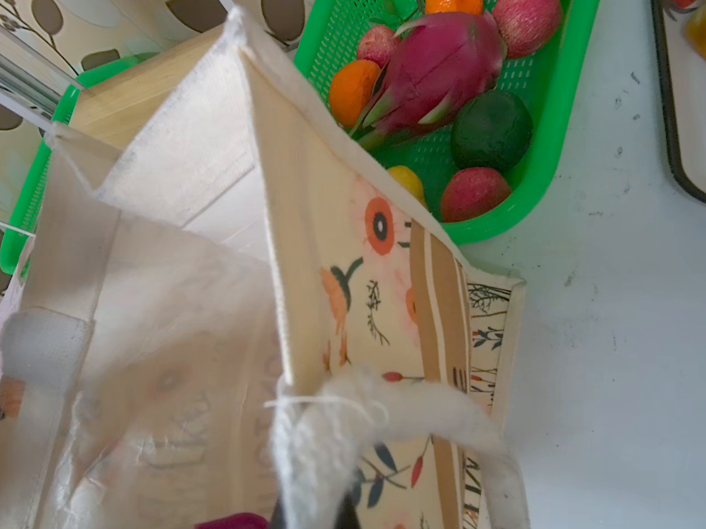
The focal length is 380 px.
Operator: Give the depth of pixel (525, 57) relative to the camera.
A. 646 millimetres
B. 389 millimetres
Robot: B
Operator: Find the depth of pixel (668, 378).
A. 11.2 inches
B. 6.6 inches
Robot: A
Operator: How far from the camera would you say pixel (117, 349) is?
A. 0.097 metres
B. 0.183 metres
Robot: B
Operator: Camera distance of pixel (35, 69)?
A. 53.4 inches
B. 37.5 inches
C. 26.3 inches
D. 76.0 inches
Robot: C
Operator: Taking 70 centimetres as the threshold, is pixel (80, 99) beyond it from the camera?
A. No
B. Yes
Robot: A
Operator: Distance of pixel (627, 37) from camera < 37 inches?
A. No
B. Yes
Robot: B
